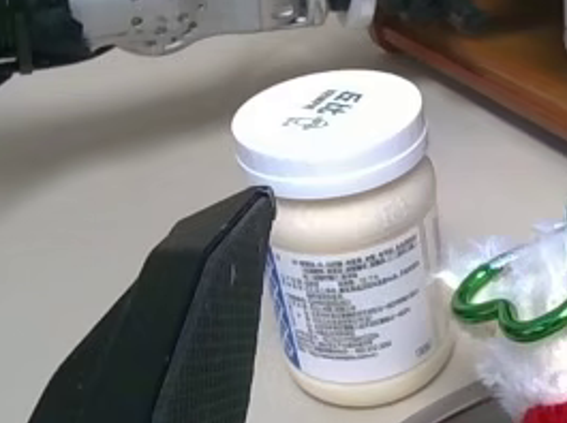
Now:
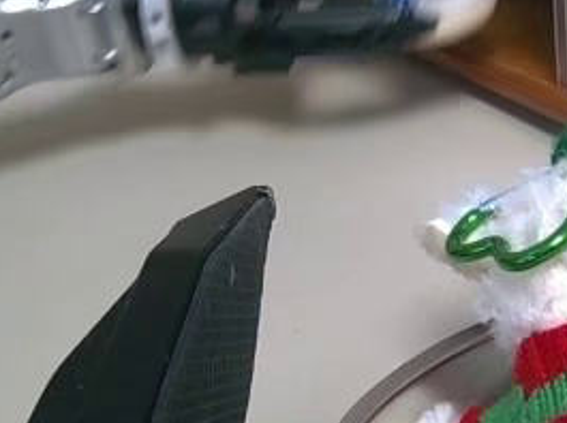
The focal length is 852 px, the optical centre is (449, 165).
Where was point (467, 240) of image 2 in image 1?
[474, 300]
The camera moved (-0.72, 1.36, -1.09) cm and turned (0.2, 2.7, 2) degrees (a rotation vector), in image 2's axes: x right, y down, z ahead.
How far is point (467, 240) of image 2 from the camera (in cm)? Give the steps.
In image 1: (474, 300)
Lens distortion: small
Without the rotation = (474, 300) rotated by (-0.2, -2.7, -2) degrees = (439, 303)
Shift in y = 303 - 240 = 63 px
Pixels from centre = 303 - 165 = 138 px
Depth = (focal length × move down - pixels from centre × move ahead) / shift = (852 × 1.36 - 138 × (-1.09)) / 63 = (1158.72 - (-150.42)) / 63 = 1309.14 / 63 = 20.8 cm
